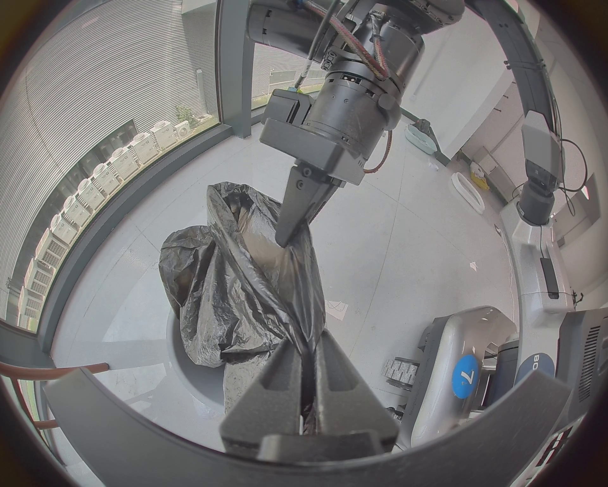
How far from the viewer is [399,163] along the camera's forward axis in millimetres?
975

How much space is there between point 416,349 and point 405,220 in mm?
567

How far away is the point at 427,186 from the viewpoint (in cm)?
94.2

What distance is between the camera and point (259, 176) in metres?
0.637

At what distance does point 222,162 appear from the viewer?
2.083 feet

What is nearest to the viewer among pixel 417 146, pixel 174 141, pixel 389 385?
pixel 389 385

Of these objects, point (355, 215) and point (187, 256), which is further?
point (355, 215)

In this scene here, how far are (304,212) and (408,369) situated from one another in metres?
0.468

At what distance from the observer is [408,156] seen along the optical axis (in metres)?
1.080

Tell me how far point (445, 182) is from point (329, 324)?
149.5 cm

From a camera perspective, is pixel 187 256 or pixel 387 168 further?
pixel 387 168

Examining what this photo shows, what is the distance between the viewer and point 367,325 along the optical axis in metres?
0.472

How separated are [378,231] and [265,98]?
106.3 centimetres

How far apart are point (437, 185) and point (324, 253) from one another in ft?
3.756

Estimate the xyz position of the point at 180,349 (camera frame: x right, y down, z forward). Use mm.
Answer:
(-167, 143, 166)

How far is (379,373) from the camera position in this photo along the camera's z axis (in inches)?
16.02

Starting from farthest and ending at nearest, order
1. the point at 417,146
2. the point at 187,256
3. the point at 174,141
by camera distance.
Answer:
the point at 417,146
the point at 174,141
the point at 187,256

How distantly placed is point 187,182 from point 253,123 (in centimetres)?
55.6

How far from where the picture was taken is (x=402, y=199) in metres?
0.789

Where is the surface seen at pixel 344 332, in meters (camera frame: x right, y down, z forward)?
(0.121, 0.264, 0.450)

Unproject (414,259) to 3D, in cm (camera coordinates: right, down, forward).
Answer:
(47.2, 6.9, 62.8)

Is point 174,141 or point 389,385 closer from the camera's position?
point 389,385

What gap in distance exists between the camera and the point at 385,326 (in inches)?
18.94
